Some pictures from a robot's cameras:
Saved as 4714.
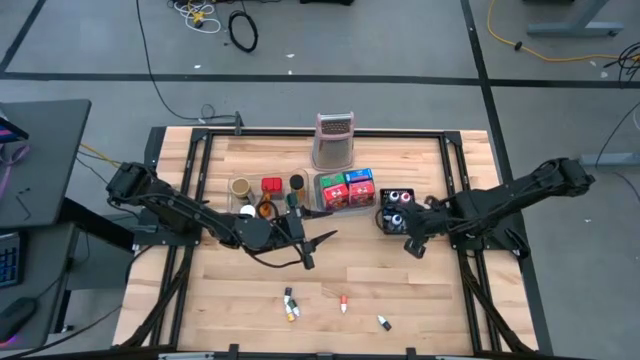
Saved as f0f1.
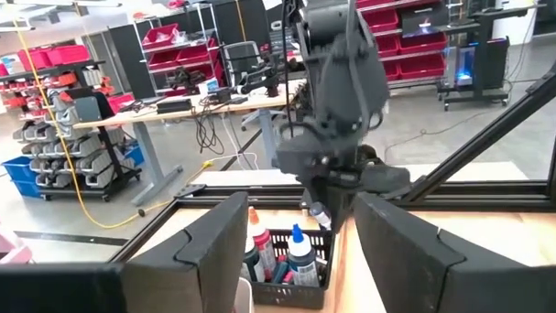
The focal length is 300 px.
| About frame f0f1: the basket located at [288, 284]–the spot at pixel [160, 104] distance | 2.04m |
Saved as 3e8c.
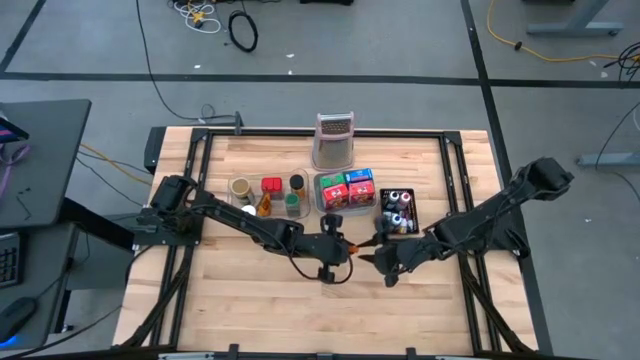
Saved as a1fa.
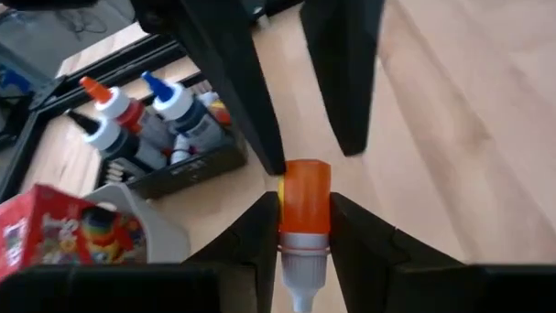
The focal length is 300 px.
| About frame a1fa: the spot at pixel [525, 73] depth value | 0.24m |
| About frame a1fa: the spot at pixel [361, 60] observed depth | 0.10m |
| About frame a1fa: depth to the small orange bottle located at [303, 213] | 0.10m |
